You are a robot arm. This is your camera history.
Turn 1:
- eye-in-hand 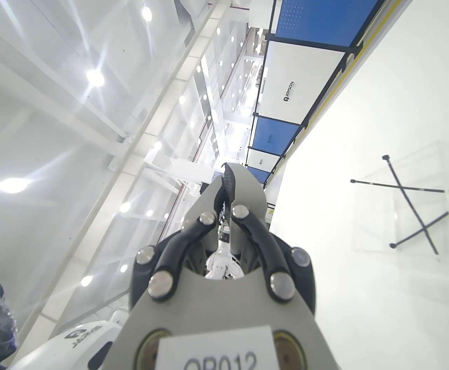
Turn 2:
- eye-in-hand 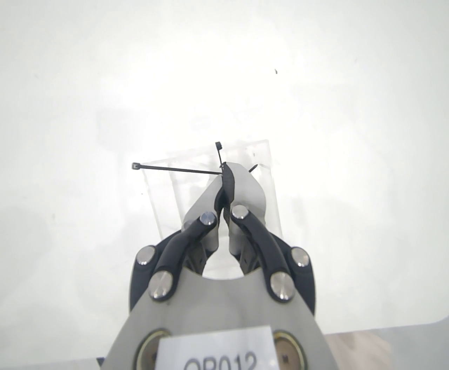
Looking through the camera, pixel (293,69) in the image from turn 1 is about 2.3 m away.
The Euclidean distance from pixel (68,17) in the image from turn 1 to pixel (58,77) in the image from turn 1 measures 1.0 m.
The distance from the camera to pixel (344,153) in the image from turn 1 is 0.3 m.
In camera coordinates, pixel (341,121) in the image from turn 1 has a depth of 0.4 m.
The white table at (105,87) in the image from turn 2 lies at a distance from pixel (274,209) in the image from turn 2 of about 0.2 m.
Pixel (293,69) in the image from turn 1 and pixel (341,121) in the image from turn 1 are 2.5 m apart.
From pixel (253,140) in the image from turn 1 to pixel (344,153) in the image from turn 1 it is 4.0 m.
